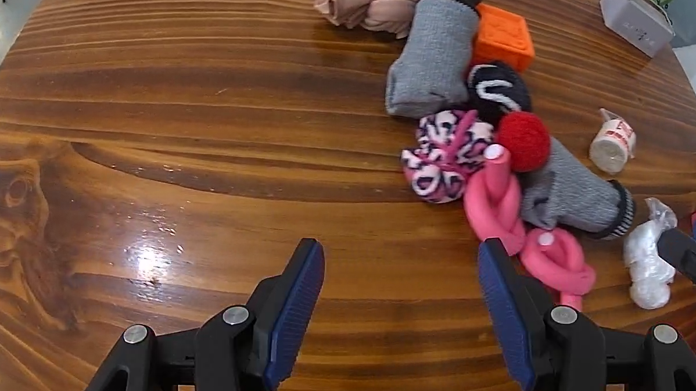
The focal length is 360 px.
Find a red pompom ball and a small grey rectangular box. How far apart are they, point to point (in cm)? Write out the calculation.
Red pompom ball: at (522, 134), depth: about 21.5 cm
Small grey rectangular box: at (628, 13), depth: about 41.2 cm
Difference across the image: about 31.6 cm
Depth difference = 41.2 - 21.5 = 19.7 cm
Straight-line distance = sqrt(difference across the image^2 + depth difference^2) = sqrt(31.6^2 + 19.7^2) = 37.2 cm
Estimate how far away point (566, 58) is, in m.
0.371
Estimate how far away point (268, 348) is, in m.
0.063
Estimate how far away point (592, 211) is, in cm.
22.9
